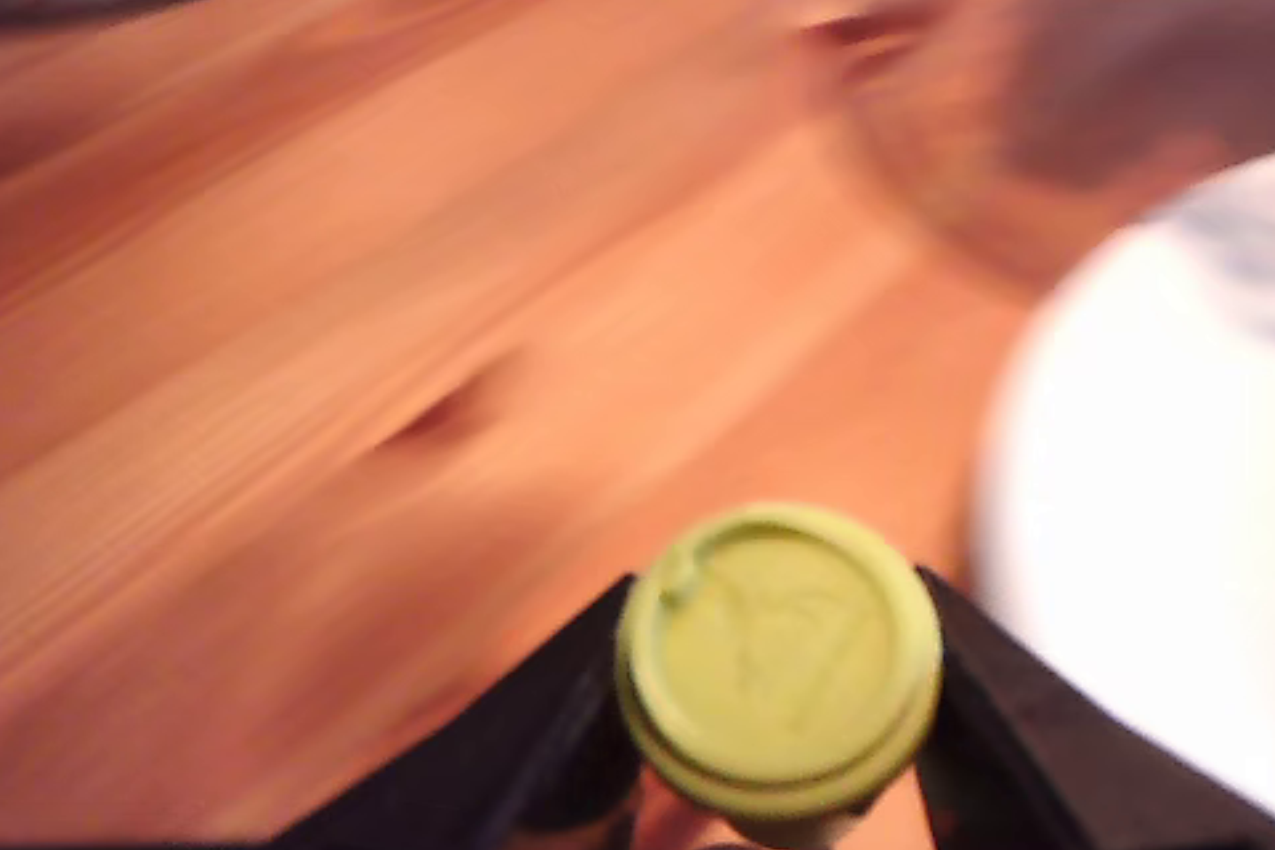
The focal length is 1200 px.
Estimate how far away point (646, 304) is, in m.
0.239
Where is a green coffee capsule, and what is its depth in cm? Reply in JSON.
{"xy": [779, 657], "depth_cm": 10.9}
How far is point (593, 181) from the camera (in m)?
0.269
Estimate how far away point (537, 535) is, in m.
0.201
